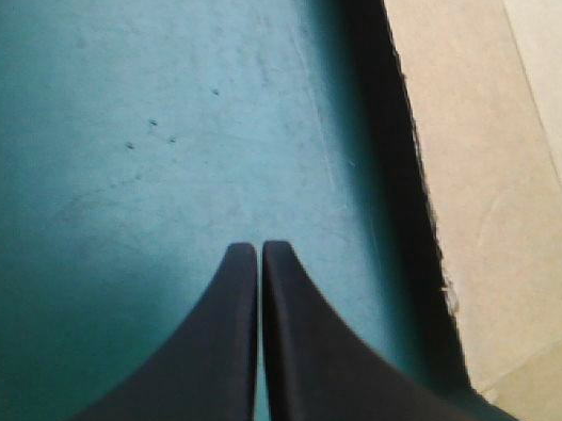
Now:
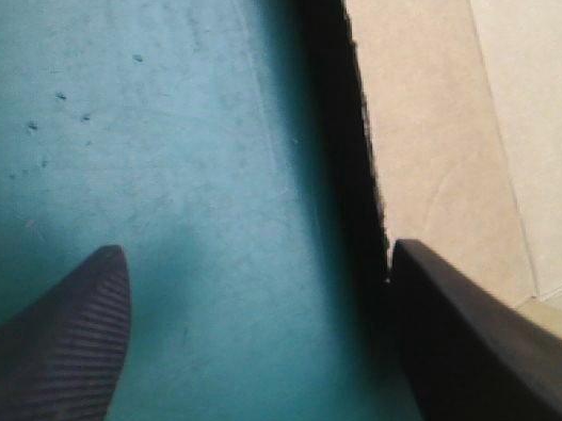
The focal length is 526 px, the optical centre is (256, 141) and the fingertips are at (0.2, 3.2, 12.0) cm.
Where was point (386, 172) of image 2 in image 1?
[437, 189]
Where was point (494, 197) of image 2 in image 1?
[550, 220]
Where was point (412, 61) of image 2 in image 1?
[460, 92]
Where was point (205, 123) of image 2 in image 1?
[271, 146]
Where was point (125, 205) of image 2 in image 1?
[203, 214]
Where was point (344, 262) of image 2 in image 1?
[401, 276]
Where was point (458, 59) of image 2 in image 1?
[506, 92]
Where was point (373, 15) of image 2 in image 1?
[421, 52]
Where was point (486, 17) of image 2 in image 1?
[534, 56]
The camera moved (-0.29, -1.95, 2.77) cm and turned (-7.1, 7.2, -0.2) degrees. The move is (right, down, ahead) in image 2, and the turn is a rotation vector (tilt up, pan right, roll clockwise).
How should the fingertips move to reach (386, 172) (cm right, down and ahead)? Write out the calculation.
Match in image 1: (437, 189)
Lens distortion: small
With the camera's turn undone = (437, 189) rotated by (7.1, -7.2, 0.2) degrees = (365, 124)
Parallax in y = 124 - 172 = -48 px
Pixels from centre = 124 - 141 = -17 px
Depth = (focal length × move down - pixels from centre × move ahead) / parallax = (526 × (-1.95) - (-17) × 2.77) / (-48) = (-1025.7 - (-47.09)) / (-48) = -978.61 / (-48) = 20.4 cm
Right of the camera = (x - centre x) × depth / focal length = (386 - 256) × 20.4 / 526 = 5.0 cm
Down from the camera = (y - centre y) × depth / focal length = (172 - 141) × 20.4 / 526 = 1.2 cm
Offset = (right, down, depth) - fingertips = (5.0, 1.2, 20.4) - (0.2, 3.2, 12.0) = (4.8, -2.0, 8.4) cm
Would the fingertips close on that exact spot? no
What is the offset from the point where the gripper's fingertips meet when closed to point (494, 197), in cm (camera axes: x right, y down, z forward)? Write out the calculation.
Match in image 1: (550, 220)
Lens distortion: small
With the camera's turn undone = (550, 220) rotated by (7.1, -7.2, 0.2) degrees = (466, 152)
Parallax in y = 152 - 197 = -45 px
Pixels from centre = 152 - 141 = 11 px
Depth = (focal length × move down - pixels from centre × move ahead) / parallax = (526 × (-1.95) - 11 × 2.77) / (-45) = (-1025.7 - 30.47) / (-45) = -1056.17 / (-45) = 23.5 cm
Right of the camera = (x - centre x) × depth / focal length = (494 - 256) × 23.5 / 526 = 10.6 cm
Down from the camera = (y - centre y) × depth / focal length = (197 - 141) × 23.5 / 526 = 2.5 cm
Offset = (right, down, depth) - fingertips = (10.6, 2.5, 23.5) - (0.2, 3.2, 12.0) = (10.4, -0.7, 11.5) cm
Would the fingertips close on that exact spot? no
